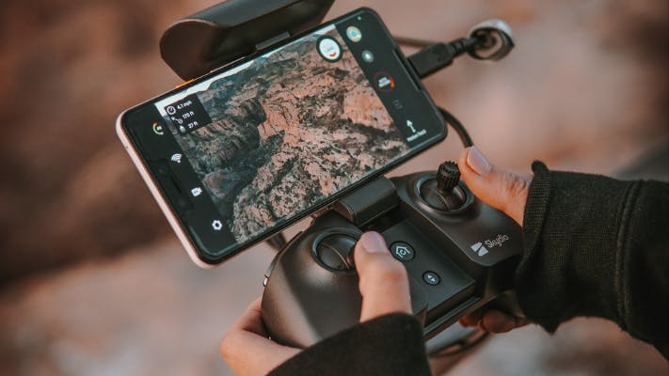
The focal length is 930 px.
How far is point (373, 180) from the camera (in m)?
0.48
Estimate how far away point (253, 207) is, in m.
0.46
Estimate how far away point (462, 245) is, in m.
0.45
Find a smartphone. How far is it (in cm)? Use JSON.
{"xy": [280, 133], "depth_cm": 47.3}
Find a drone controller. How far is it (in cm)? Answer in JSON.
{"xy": [416, 237], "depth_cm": 46.9}
